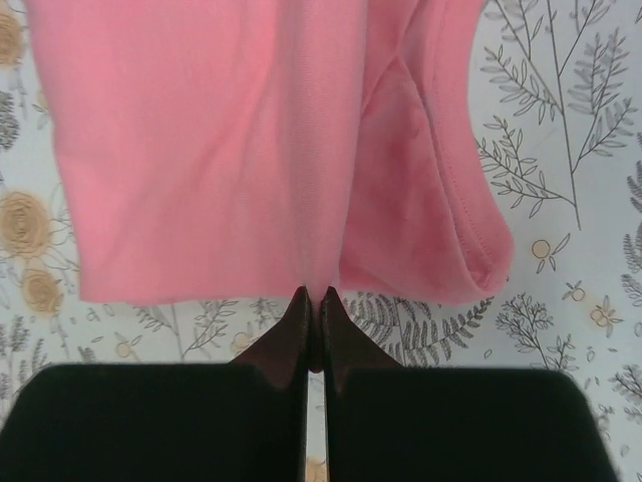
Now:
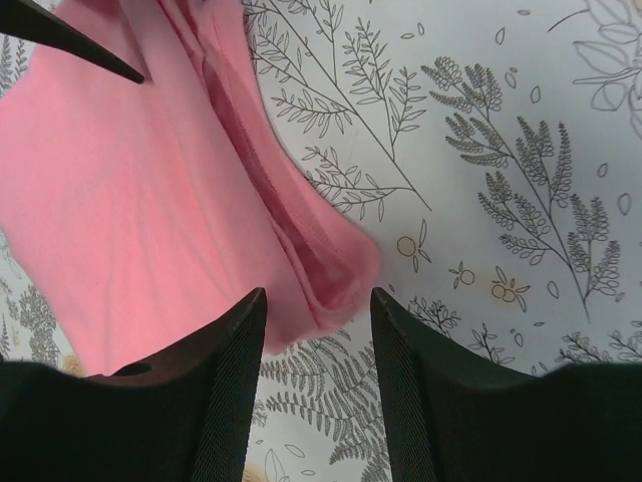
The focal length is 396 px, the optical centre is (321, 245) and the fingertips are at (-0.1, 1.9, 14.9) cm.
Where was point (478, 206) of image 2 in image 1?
[620, 244]
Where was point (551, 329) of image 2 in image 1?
[618, 357]
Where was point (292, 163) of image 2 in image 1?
[471, 124]
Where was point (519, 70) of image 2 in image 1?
out of view
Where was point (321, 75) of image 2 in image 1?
[549, 58]
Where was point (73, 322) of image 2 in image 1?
[86, 168]
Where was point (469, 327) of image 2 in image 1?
[556, 333]
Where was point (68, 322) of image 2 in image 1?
[77, 164]
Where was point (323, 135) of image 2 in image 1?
[519, 114]
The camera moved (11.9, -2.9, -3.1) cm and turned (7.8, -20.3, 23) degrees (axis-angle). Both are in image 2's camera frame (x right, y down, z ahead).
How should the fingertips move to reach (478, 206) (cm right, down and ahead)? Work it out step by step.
In image 1: (620, 244)
Lens distortion: small
With the camera's turn undone = (620, 244) rotated by (-7.8, 20.3, -23) degrees = (896, 104)
Disparity in x = 896 − 478 = 418 px
Pixels from centre = 896 − 321 = 575 px
Depth = (focal length × move right − pixels from centre × move ahead) ÷ disparity = (396 × 11.9 − 575 × (-3.1)) ÷ 418 = (4712.4 − (-1782.5)) ÷ 418 = 6494.9 ÷ 418 = 15.5 cm
Right of the camera = (x − centre x) × depth ÷ focal length = (478 − 321) × 15.5 ÷ 396 = 6.1 cm
Down from the camera = (y − centre y) × depth ÷ focal length = (206 − 245) × 15.5 ÷ 396 = -1.5 cm
From the fingertips = (right, down, depth) − fingertips = (6.1, -1.5, 15.5) − (-0.1, 1.9, 14.9) = (6.2, -3.4, 0.6) cm
Would the fingertips close on that exact spot? no
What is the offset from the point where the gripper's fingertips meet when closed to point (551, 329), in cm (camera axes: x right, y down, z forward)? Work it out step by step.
In image 1: (618, 357)
Lens distortion: small
With the camera's turn undone = (618, 357) rotated by (-7.8, 20.3, -23) degrees = (1006, 254)
Disparity in x = 1006 − 551 = 455 px
Pixels from centre = 1006 − 321 = 685 px
Depth = (focal length × move right − pixels from centre × move ahead) ÷ disparity = (396 × 11.9 − 685 × (-3.1)) ÷ 455 = (4712.4 − (-2123.5)) ÷ 455 = 6835.9 ÷ 455 = 15.0 cm
Right of the camera = (x − centre x) × depth ÷ focal length = (551 − 321) × 15.0 ÷ 396 = 8.7 cm
Down from the camera = (y − centre y) × depth ÷ focal length = (329 − 245) × 15.0 ÷ 396 = 3.2 cm
From the fingertips = (right, down, depth) − fingertips = (8.7, 3.2, 15.0) − (-0.1, 1.9, 14.9) = (8.8, 1.3, 0.1) cm
Would the fingertips close on that exact spot? no
